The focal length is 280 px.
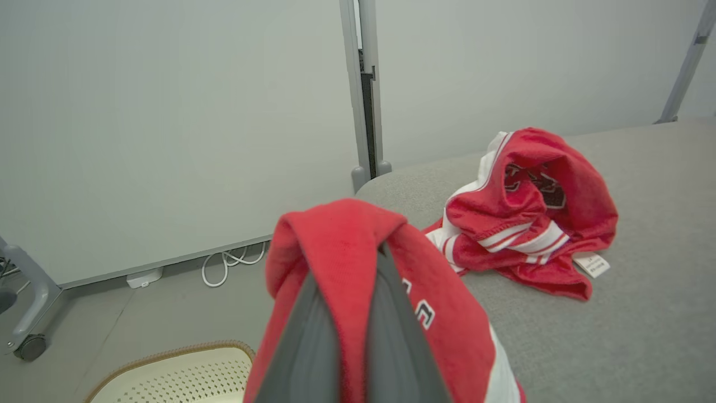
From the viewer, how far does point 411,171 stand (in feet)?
1.696

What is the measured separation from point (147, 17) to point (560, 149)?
2.389 feet

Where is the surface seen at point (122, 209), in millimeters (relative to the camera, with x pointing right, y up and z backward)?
(-608, -25, -696)

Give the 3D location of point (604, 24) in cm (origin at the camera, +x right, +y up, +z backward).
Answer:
(70.0, 49.1, -71.5)

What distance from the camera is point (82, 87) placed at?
0.547 metres

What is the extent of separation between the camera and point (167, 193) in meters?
0.704

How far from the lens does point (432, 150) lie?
2.718 ft

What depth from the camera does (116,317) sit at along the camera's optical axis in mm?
741

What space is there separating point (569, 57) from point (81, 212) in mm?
1393

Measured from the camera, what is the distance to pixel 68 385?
1.923ft

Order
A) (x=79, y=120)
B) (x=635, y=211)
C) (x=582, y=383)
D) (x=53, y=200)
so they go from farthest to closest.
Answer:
(x=53, y=200)
(x=79, y=120)
(x=635, y=211)
(x=582, y=383)

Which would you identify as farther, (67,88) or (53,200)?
(53,200)

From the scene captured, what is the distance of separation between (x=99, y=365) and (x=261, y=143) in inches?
26.42

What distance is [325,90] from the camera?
0.669 metres

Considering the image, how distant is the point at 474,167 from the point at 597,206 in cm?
24.0

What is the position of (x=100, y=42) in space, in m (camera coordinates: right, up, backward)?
(-0.508, 0.315, -0.516)

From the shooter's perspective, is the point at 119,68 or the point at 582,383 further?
the point at 119,68

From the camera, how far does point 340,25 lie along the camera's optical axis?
23.82 inches

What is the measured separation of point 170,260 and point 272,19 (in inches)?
28.40

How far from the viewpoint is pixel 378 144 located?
0.780 meters

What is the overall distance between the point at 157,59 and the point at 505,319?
2.460 ft

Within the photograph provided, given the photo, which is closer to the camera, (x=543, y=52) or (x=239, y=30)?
(x=239, y=30)

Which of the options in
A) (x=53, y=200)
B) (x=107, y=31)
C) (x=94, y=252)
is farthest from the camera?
(x=94, y=252)
